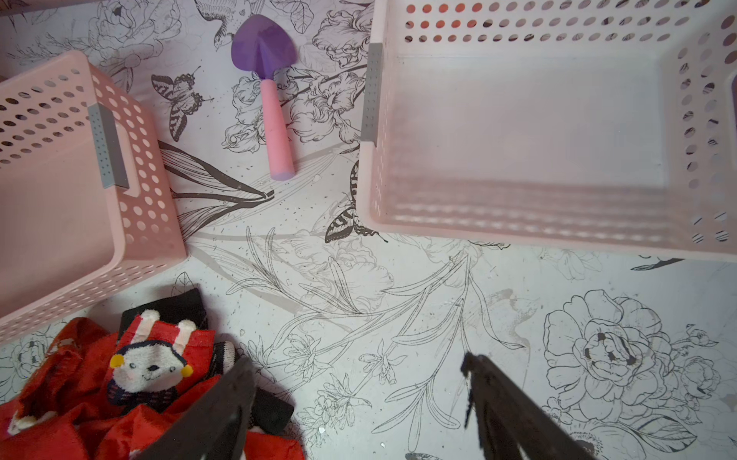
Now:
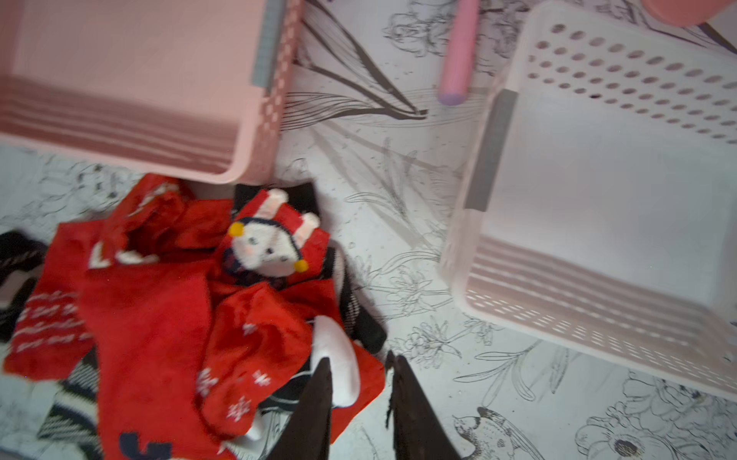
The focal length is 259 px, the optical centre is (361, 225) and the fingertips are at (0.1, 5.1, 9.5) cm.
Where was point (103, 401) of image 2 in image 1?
out of view
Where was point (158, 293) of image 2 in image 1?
[35, 453]
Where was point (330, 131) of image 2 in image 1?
[200, 240]
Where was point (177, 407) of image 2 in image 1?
out of view
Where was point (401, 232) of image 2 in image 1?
[281, 303]
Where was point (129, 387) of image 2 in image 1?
out of view
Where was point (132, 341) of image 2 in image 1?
out of view
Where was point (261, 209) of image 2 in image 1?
[136, 334]
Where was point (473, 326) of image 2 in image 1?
[372, 369]
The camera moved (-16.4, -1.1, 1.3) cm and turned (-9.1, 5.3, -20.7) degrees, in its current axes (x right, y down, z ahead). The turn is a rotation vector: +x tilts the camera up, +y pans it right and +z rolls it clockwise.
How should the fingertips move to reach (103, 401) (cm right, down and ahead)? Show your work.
Same point in image 1: out of view, so can't triangulate
Depth ≈ 18.0 cm
Right of the camera ≈ -18.0 cm
Down from the camera ≈ 11.5 cm
From the fingertips = (right, down, depth) - fingertips = (-18.0, 11.5, 18.0) - (0.1, 5.1, 9.5) = (-18.1, 6.4, 8.5) cm
Between the fingers? no
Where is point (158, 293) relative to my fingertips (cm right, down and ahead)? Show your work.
Same point in image 1: (35, 453)
Lens distortion: small
Without the rotation = (35, 453) rotated by (9.1, -5.3, 20.7) degrees = (-59, 281)
Parallax in x = -59 - 158 = -217 px
Pixels from centre = -59 - 361 = -420 px
Depth = (focal length · move right - pixels from centre · move ahead) / parallax = (259 · (-16.4) - (-420) · 1.3) / (-217) = (-4247.6 - (-546)) / (-217) = -3701.6 / (-217) = 17.1 cm
Right of the camera ≈ -13.4 cm
Down from the camera ≈ 4.2 cm
From the fingertips = (right, down, depth) - fingertips = (-13.4, 4.2, 17.1) - (0.1, 5.1, 9.5) = (-13.5, -0.9, 7.6) cm
Between the fingers? no
